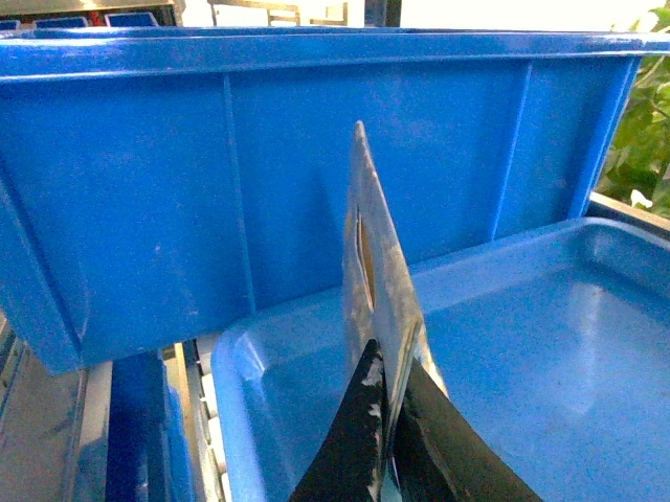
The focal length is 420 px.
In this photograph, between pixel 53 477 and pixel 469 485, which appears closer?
pixel 469 485

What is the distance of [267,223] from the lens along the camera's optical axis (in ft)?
0.84

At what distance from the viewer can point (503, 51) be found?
0.867 ft

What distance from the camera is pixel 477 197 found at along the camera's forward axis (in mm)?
329

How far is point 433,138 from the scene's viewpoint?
0.28m

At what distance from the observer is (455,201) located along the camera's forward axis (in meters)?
0.32

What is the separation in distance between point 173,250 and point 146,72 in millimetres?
96

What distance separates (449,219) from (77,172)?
244mm

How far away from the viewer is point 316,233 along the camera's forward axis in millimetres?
276

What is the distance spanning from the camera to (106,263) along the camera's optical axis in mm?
230

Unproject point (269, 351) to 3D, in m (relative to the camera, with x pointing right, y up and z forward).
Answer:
(-0.049, -0.058, 0.272)

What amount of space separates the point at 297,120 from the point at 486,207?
0.18 metres

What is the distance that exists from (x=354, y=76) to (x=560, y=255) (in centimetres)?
23.8

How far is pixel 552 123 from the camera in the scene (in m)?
0.33

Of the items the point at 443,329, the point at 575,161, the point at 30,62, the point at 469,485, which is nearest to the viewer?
the point at 469,485

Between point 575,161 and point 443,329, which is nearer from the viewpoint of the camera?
point 443,329

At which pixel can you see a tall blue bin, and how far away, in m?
(262, 166), 0.238 m

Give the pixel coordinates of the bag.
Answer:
[378,272]

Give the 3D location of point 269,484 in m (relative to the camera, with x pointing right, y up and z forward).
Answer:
(-0.037, -0.107, 0.202)

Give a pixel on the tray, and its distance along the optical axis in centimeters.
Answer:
(522, 356), 28.2 centimeters
